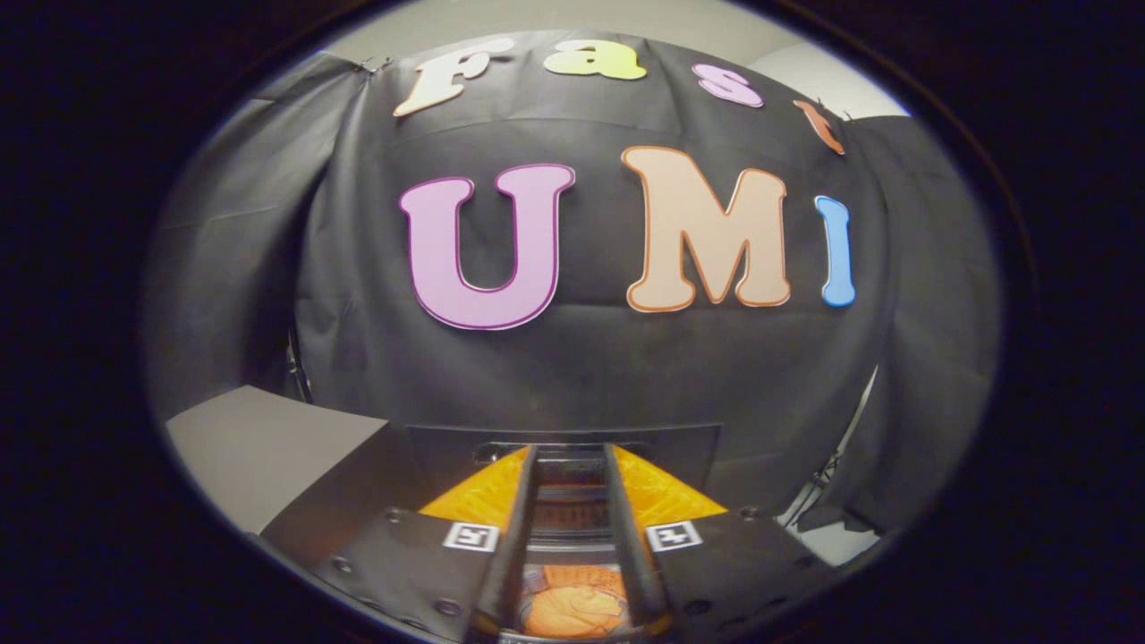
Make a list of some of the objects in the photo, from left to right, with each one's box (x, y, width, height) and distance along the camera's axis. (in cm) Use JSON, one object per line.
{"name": "purple letter U", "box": [400, 164, 175, 166], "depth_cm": 39.7}
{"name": "beige letter M", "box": [622, 146, 168, 166], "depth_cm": 37.8}

